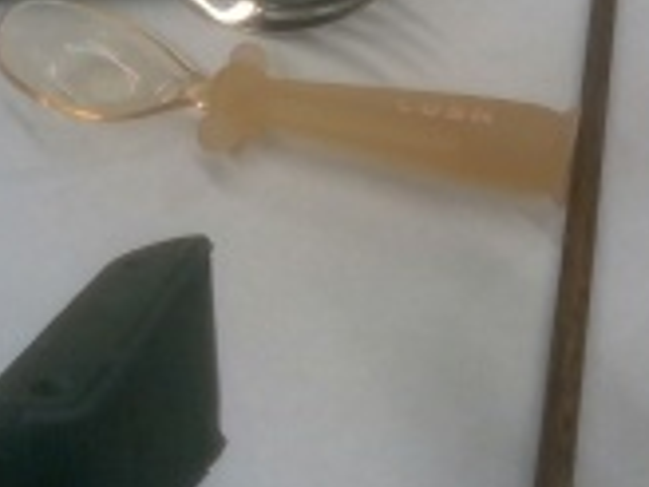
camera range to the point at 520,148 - 164 mm
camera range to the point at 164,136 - 198 mm
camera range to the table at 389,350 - 170 mm
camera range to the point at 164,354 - 84 mm
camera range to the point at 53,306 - 187 mm
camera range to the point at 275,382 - 172 mm
